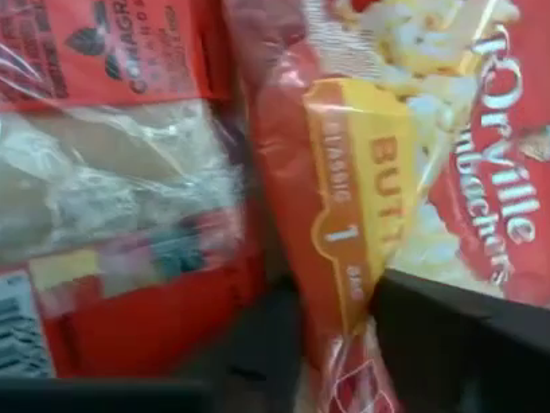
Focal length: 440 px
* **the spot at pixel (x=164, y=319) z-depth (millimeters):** 84
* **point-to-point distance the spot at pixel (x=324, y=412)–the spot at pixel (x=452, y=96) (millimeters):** 74
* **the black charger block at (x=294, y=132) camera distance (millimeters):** No black charger block in view
